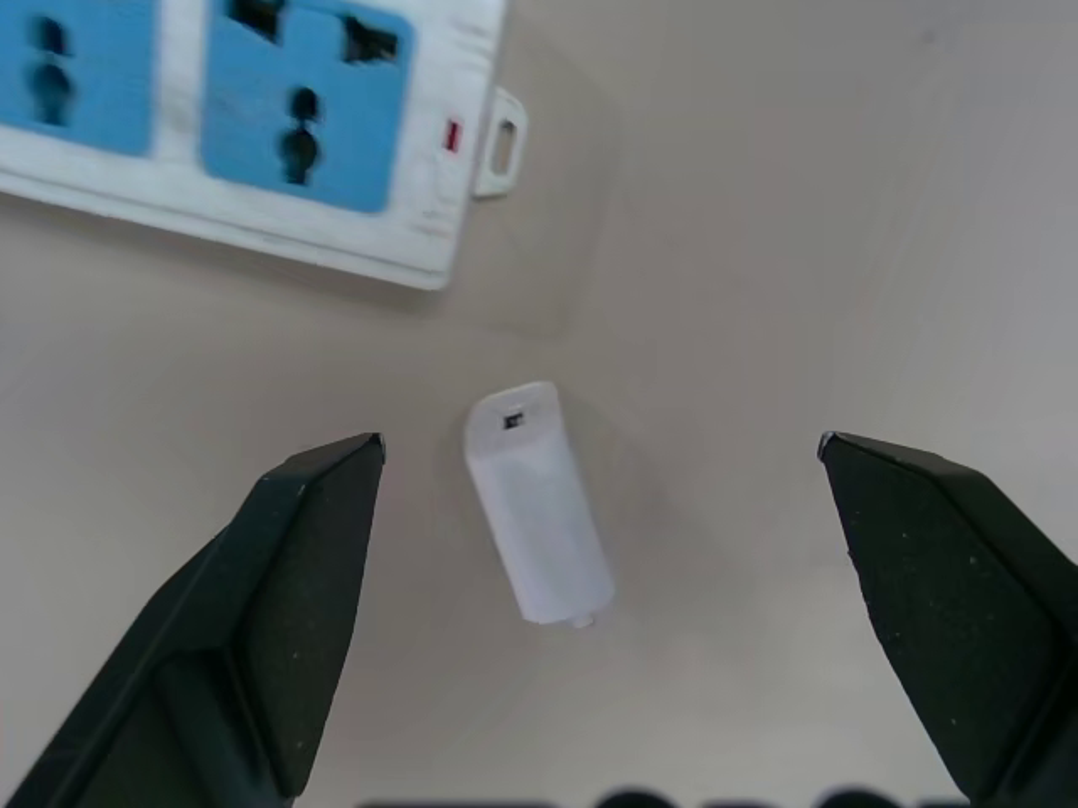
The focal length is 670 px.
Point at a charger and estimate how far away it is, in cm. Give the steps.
Location: (539, 500)
Opposite edges: (501, 393), (569, 622)
Size in the image = √((569 − 501)² + (622 − 393)²) = 239 px
Real size ≈ 6.2 cm
Depth = focal length × real size / size in the image = 670 × 6.2 / 239 = 17.4 cm
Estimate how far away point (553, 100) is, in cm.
13.6
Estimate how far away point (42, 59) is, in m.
0.11
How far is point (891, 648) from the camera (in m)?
0.09
